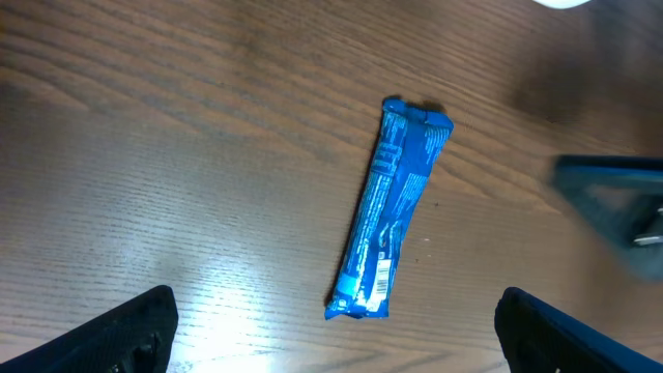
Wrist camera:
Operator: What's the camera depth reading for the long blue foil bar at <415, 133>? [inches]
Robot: 10.6 inches.
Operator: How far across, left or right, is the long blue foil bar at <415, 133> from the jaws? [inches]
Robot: Right by 2.6 inches.
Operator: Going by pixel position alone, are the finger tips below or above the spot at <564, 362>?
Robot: Above.
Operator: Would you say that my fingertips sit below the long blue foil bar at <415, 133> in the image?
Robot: Yes.
